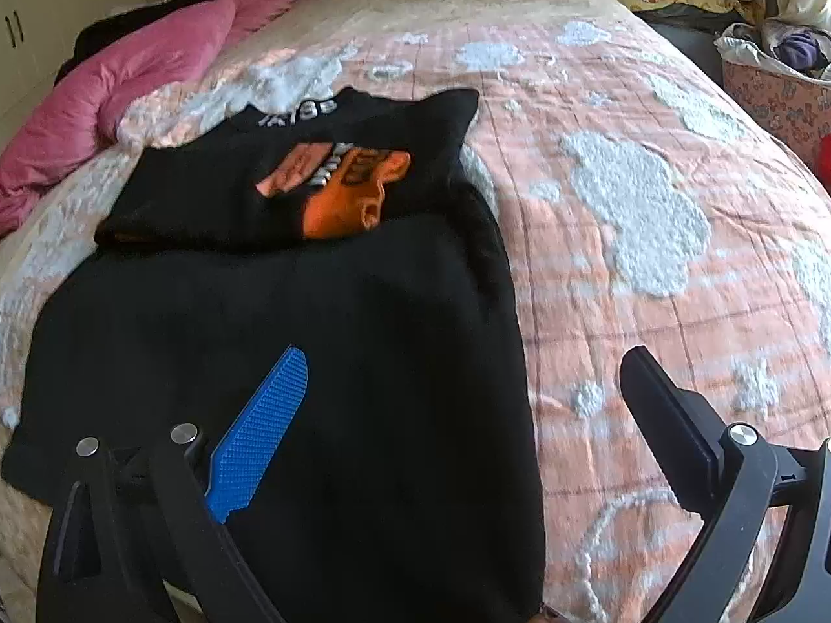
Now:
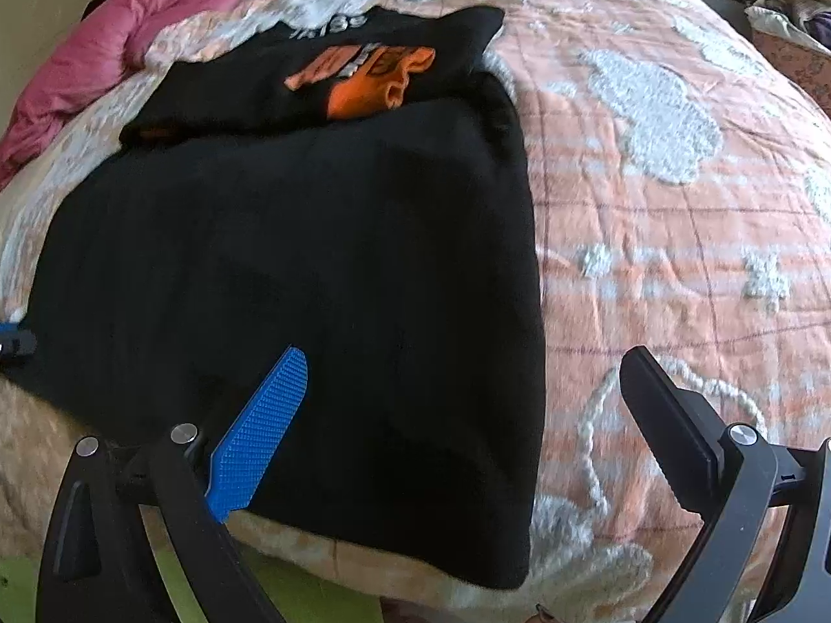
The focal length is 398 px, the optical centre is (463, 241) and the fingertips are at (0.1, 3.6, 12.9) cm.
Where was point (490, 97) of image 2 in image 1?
[471, 217]
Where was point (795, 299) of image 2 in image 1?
[783, 402]
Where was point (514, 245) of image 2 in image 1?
[507, 402]
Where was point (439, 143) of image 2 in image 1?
[422, 276]
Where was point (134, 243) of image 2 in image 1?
[124, 370]
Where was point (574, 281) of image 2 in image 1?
[568, 424]
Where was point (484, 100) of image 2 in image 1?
[466, 220]
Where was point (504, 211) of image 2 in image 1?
[496, 359]
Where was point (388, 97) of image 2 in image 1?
[365, 216]
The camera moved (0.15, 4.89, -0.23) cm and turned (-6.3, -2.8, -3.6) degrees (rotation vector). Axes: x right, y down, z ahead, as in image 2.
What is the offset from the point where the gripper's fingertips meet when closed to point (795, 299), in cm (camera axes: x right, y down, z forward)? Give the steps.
In image 1: (783, 402)
Lens distortion: too large to triangulate
Estimated depth ≈ 14.7 cm
Right of the camera ≈ 16.8 cm
Down from the camera ≈ 3.0 cm
From the fingertips = (right, down, depth) - fingertips = (16.8, 3.0, 14.7) - (0.1, 3.6, 12.9) = (16.7, -0.6, 1.8) cm
Between the fingers? no
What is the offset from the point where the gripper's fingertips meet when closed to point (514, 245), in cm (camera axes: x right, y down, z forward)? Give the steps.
In image 1: (507, 402)
Lens distortion: too large to triangulate
Estimated depth ≈ 16.4 cm
Right of the camera = (x - centre x) · depth / focal length = (514 - 463) · 16.4 / 398 = 2.1 cm
Down from the camera = (y - centre y) · depth / focal length = (245 - 241) · 16.4 / 398 = 0.2 cm
From the fingertips = (right, down, depth) - fingertips = (2.1, 0.2, 16.4) - (0.1, 3.6, 12.9) = (2.0, -3.4, 3.5) cm
Between the fingers? no
